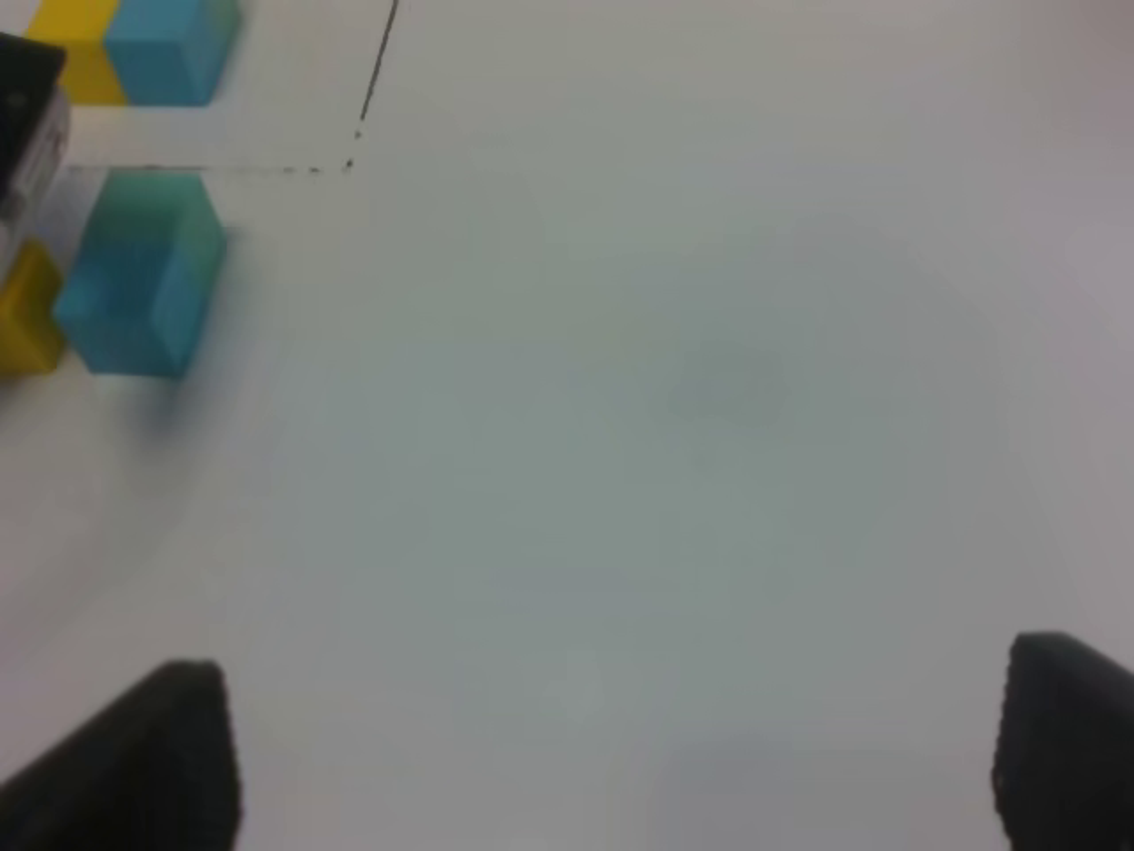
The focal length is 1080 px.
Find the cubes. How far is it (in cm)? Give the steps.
Position in the image: (140, 286)
Edges: (112, 373), (171, 172)
Size in the image = √((171 − 112)² + (373 − 172)²) = 209 px
Real size ≈ 9.0 cm
Distance from the camera = focal length × real size ÷ size in the image = 1080 × 9.0 ÷ 209 = 46.5 cm
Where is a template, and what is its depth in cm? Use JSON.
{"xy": [156, 39], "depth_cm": 50.9}
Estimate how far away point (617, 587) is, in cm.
38.0
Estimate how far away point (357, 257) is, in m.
0.475
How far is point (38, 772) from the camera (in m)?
0.092
